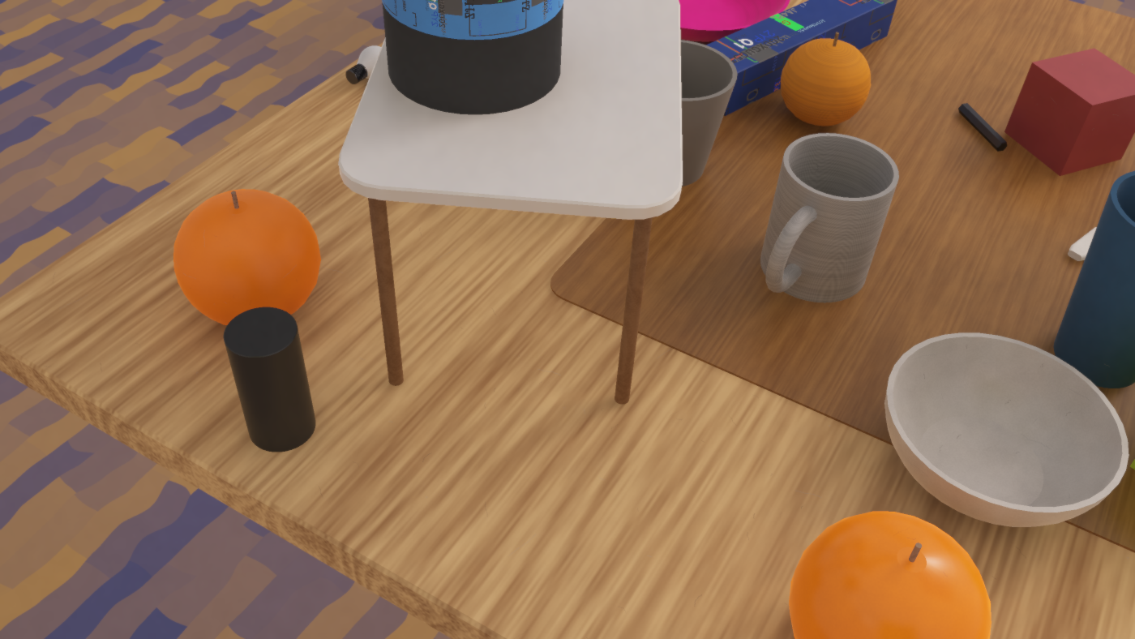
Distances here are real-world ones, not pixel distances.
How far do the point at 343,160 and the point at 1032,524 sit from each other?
1.190ft

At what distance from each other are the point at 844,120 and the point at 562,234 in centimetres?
24.0

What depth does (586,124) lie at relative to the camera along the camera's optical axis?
1.634ft

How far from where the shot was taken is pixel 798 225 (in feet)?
1.907

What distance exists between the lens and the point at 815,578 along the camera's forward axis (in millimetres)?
431

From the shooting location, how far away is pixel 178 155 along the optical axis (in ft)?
6.806

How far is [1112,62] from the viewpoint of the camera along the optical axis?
0.745 meters

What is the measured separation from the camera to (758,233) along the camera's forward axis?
682 millimetres

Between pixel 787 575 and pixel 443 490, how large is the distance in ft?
0.574

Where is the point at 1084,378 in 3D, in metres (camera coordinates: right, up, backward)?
(0.269, -0.031, -0.541)

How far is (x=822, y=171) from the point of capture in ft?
2.120

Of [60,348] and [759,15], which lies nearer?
[60,348]

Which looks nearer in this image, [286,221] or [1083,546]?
[1083,546]

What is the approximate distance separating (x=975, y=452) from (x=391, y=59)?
364 mm

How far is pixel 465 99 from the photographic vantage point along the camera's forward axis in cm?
49.4

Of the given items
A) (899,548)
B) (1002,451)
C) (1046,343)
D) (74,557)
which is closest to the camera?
(899,548)

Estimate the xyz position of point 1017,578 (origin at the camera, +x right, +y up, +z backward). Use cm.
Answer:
(21.8, -12.6, -50.3)
